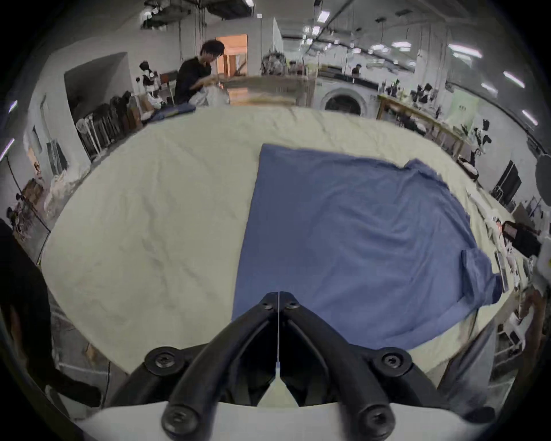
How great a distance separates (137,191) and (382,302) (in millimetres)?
500

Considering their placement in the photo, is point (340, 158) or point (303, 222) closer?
point (303, 222)

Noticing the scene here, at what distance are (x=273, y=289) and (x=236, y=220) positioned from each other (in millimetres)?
116

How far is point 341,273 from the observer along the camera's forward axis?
0.202 metres

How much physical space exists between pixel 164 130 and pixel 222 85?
1.076 meters

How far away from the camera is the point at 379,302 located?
180 millimetres

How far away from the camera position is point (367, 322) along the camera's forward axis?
0.541 ft

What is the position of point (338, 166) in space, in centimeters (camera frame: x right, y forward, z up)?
(14.6, 34.7, 12.7)

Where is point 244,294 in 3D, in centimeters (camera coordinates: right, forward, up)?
(-3.8, 18.2, -8.8)

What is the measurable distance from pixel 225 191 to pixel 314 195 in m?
0.160

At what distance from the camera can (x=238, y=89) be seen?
3.982 ft

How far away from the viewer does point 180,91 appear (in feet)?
3.496

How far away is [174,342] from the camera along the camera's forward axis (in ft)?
0.444

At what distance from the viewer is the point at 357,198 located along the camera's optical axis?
11.26 inches

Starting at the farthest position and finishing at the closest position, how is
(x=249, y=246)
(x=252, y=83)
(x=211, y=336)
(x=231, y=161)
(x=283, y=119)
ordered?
(x=252, y=83), (x=283, y=119), (x=231, y=161), (x=249, y=246), (x=211, y=336)

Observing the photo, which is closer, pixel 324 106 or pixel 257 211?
pixel 257 211

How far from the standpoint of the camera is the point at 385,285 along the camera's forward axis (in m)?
0.191

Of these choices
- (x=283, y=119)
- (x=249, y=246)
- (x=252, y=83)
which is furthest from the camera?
(x=252, y=83)

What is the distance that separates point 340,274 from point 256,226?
13.7 cm

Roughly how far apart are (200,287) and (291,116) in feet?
2.280

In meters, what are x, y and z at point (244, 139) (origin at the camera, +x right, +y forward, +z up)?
(-0.088, 0.415, 0.229)

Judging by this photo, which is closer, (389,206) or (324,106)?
(389,206)

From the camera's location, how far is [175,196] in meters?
0.267
